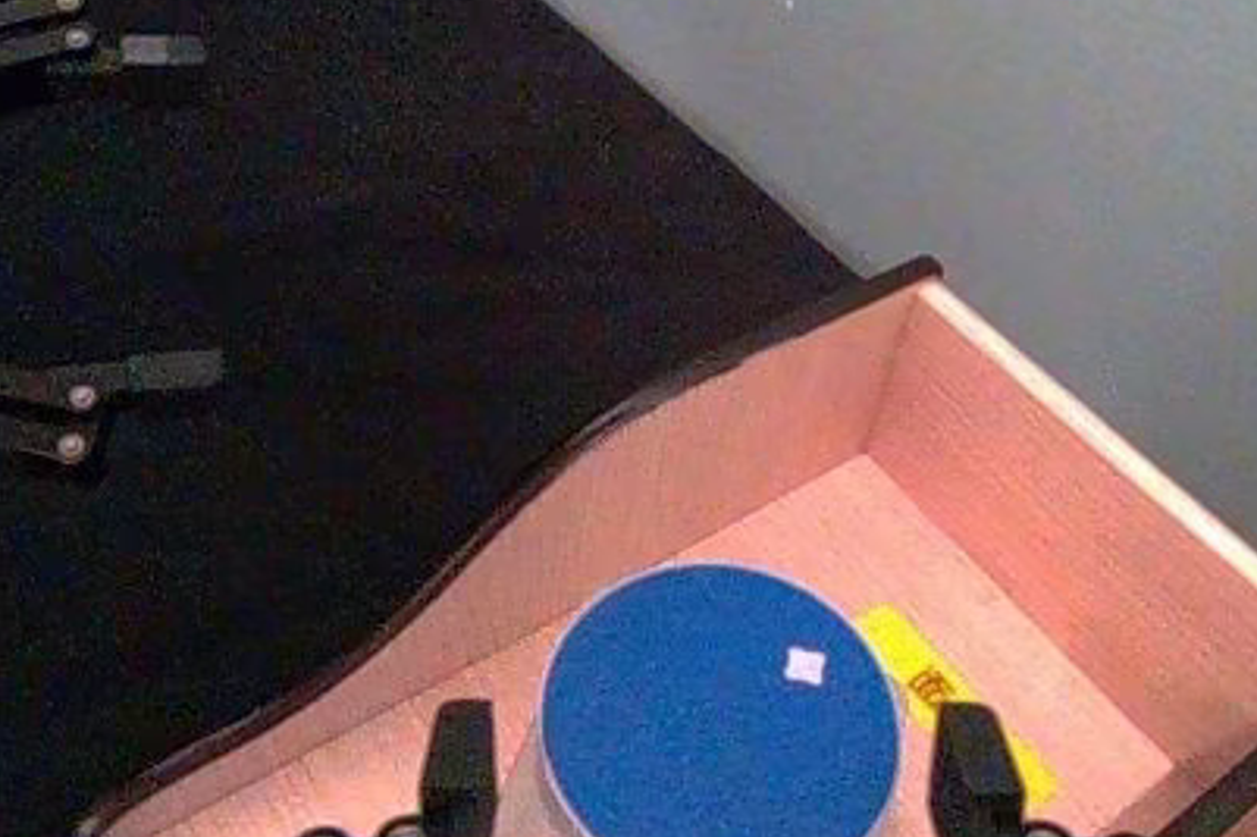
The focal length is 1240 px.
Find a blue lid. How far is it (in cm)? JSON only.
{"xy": [719, 719], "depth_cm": 17.7}
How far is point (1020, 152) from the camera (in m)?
0.379
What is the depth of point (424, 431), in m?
0.393
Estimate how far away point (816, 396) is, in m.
0.257
